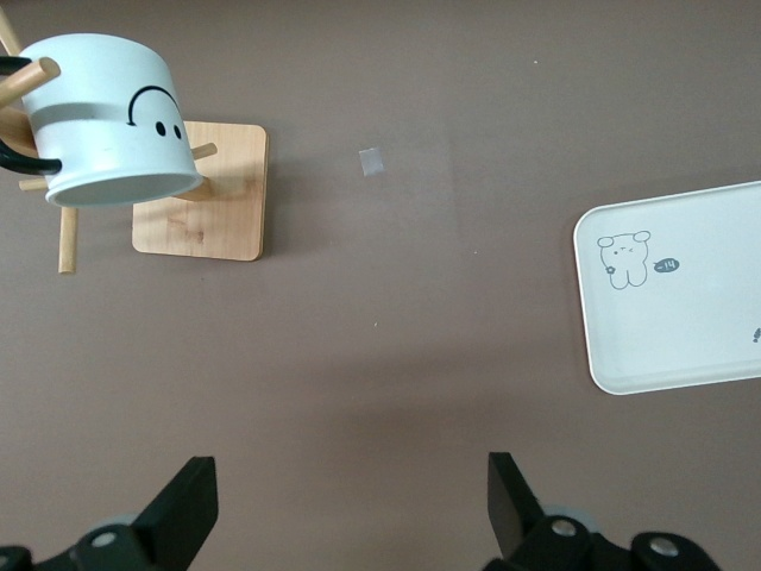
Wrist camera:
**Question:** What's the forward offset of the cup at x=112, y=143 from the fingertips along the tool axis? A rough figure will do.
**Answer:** 12cm

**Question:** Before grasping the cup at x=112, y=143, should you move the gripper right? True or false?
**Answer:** false

